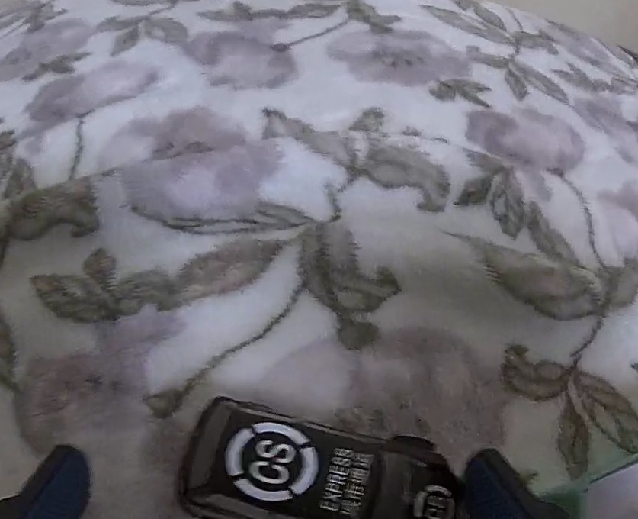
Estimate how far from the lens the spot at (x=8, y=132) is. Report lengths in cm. About 18.0 cm
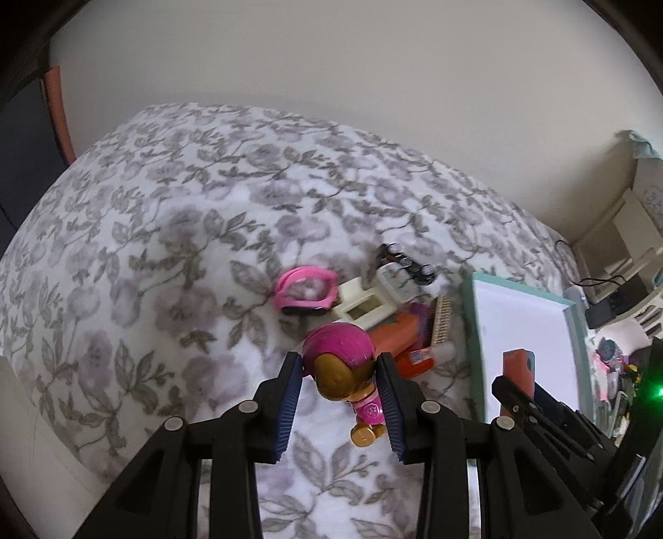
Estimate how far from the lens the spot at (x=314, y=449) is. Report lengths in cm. About 19.1 cm
